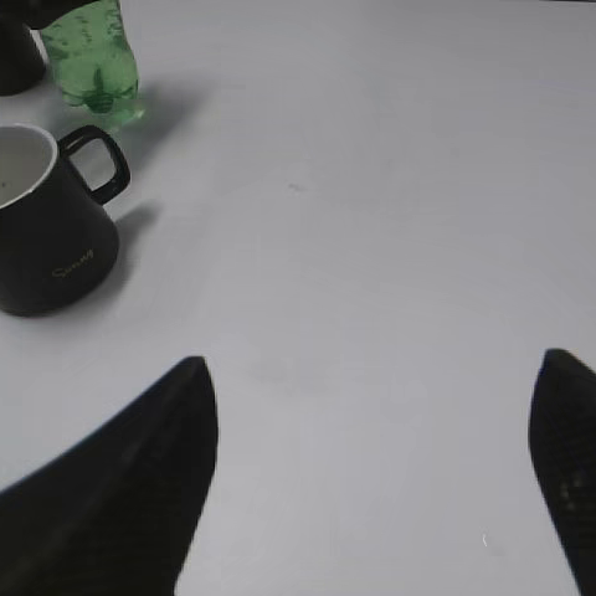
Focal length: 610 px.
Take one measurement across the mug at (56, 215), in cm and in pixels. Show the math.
True size: about 10.6 cm
Opposite edges: (56, 140), (56, 308)
Size in pixels = 308 - 140 = 168 px
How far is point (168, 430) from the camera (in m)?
0.095
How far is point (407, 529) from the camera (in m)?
0.307
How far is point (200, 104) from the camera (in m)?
0.527
